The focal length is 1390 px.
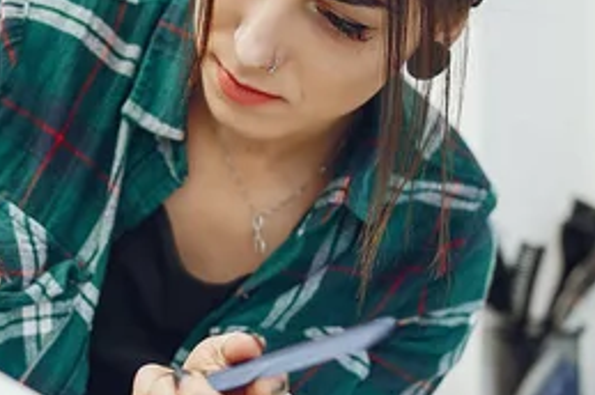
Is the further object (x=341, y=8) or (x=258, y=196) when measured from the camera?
(x=258, y=196)

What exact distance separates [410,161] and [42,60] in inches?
14.6

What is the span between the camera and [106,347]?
1.37 metres

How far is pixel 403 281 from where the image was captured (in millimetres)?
1419

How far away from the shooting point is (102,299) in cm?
137

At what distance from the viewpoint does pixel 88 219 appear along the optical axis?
1.35 metres

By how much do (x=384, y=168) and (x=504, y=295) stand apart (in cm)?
60

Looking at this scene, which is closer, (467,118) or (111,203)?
(111,203)

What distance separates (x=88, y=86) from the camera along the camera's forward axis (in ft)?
4.44

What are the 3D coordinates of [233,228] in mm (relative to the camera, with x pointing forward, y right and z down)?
(1422, -66, 32)

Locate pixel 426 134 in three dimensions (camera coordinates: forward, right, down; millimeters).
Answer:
(1397, 128, -63)

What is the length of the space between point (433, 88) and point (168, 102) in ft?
0.86

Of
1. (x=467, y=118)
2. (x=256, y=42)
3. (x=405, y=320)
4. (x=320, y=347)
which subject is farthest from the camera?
(x=467, y=118)

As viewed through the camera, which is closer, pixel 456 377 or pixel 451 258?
pixel 451 258

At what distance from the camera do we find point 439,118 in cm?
140

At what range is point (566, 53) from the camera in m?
1.98

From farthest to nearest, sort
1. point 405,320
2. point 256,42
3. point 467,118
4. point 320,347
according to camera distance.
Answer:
1. point 467,118
2. point 405,320
3. point 256,42
4. point 320,347

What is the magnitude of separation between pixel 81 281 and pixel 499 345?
30.7 inches

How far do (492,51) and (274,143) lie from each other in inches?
23.1

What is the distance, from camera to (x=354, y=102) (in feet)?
4.26

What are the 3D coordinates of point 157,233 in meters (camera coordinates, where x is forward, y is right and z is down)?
(1.38, -0.14, 0.04)

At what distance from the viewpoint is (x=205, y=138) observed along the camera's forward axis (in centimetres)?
142

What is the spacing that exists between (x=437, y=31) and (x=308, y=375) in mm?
374
